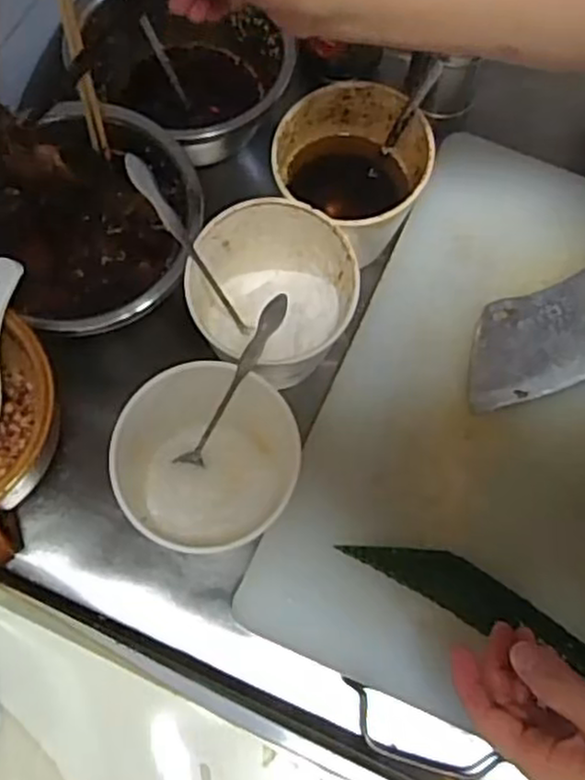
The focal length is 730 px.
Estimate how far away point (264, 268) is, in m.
0.483
